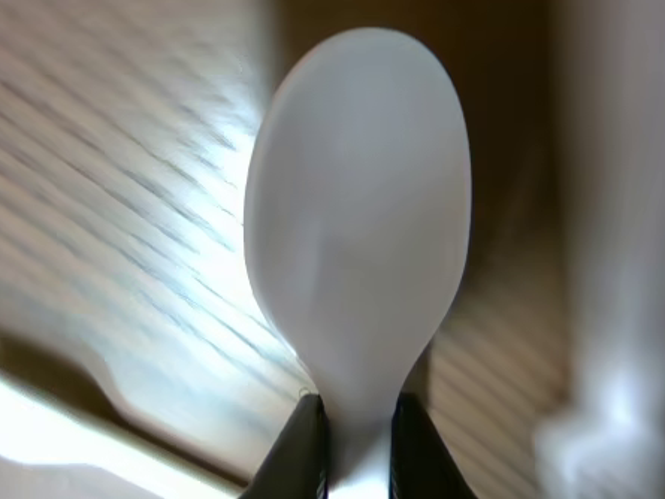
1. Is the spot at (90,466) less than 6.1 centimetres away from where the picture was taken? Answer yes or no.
No.
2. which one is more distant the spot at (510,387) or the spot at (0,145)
The spot at (510,387).
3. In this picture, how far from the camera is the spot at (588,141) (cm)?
7.9 centimetres.
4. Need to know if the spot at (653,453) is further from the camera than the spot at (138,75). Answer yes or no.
Yes.
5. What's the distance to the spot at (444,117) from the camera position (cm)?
7.0 centimetres.
